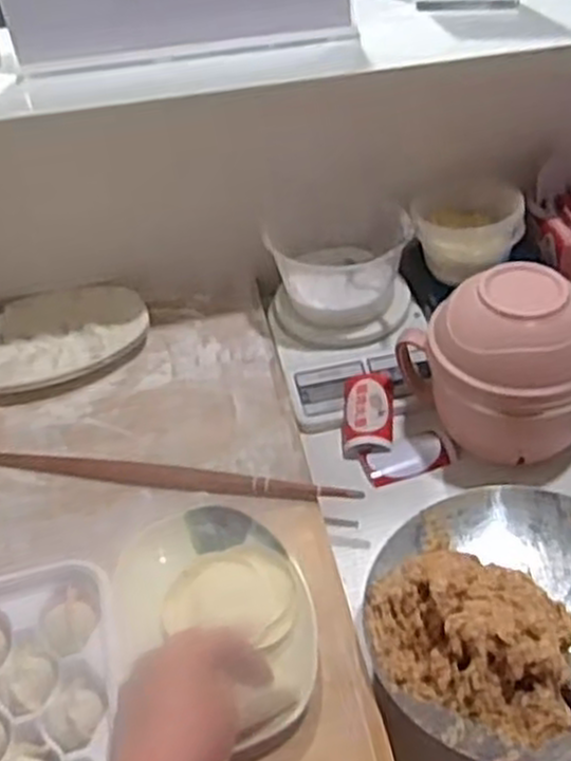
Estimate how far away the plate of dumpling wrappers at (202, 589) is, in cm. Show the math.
Opposite edges: (236, 509), (236, 752)
Actual span ≈ 17.6 cm
Apparent span = 752 - 509 = 243 px
Focal length ≈ 840 px
Depth = focal length * actual span / apparent span = 840 * 17.6 / 243 = 60.8 cm
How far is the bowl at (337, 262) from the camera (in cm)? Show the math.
Opposite edges: (262, 234), (413, 234)
Actual span ≈ 15.7 cm
Apparent span = 413 - 262 = 151 px
Depth = focal length * actual span / apparent span = 840 * 15.7 / 151 = 87.3 cm
